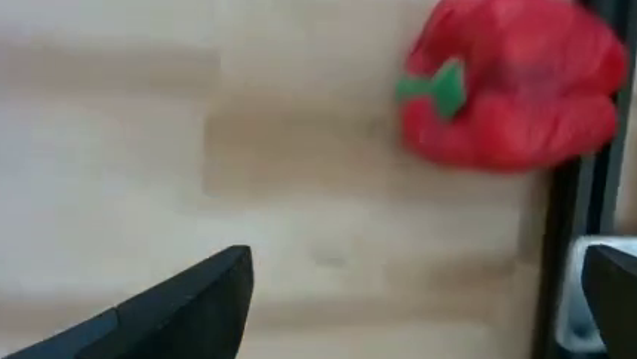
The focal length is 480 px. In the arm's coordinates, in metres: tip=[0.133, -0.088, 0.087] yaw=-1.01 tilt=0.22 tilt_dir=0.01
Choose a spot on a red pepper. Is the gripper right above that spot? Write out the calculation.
Red pepper: pixel (513, 116)
Spot straight below the gripper: (380, 192)
Offset right in the image ≈ 0.042 m
Offset up in the image ≈ 0.034 m
Image right, in the arm's axes = (cos(yaw), sin(yaw)) = (cos(-1.01), sin(-1.01)) = (0.532, -0.847)
Image up, in the arm's axes = (-sin(yaw), cos(yaw)) = (0.847, 0.532)
Move = offset right * image right + offset up * image up = 0.042 * (0.532, -0.847) + 0.034 * (0.847, 0.532) = (0.051, -0.017) m
Target = tip + move = (0.133, -0.088) + (0.051, -0.017) = (0.184, -0.105) m
Length of the move = sqrt(0.051^2 + (-0.017)^2) = 0.054 m
Lined up (within 0.02 m)? 0.054 >= 0.02, so no
